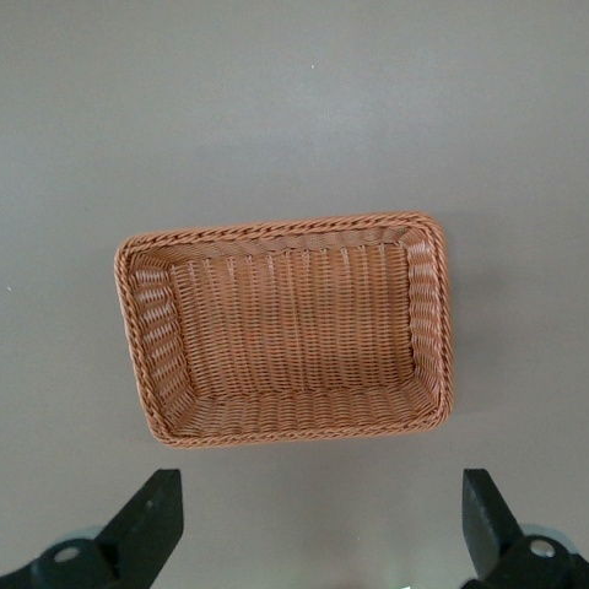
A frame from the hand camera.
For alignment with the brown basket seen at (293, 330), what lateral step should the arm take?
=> left 6.1 cm
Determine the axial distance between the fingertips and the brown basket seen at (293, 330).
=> about 39.9 cm
